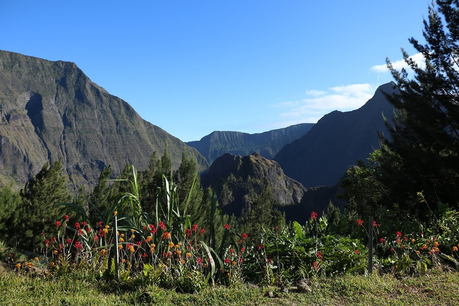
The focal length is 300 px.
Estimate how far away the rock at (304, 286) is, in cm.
322.5
